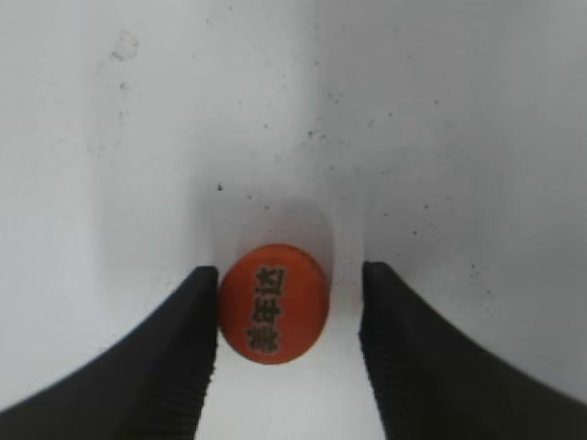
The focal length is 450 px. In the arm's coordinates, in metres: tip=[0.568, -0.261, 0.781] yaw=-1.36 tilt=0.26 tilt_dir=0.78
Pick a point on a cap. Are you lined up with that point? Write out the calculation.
Cap: at (273, 302)
Going straight down, the gripper lands at: (291, 298)
Gap right in the image ≈ -0.003 m
Gap up in the image ≈ 0.004 m
Image right, in the arm's axes = (cos(yaw), sin(yaw)) = (cos(-1.36), sin(-1.36)) = (0.209, -0.978)
Image up, in the arm's axes = (-sin(yaw), cos(yaw)) = (0.978, 0.209)
Move = gap right × image right + gap up × image up = -0.003 × (0.209, -0.978) + 0.004 × (0.978, 0.209) = (0.003, 0.004) m
Target = tip + move = (0.568, -0.261) + (0.003, 0.004) = (0.571, -0.257) m
Length of the move = √(0.003² + 0.004²) = 0.005 m
Lined up (within 0.02 m)? 0.005 < 0.02, so yes
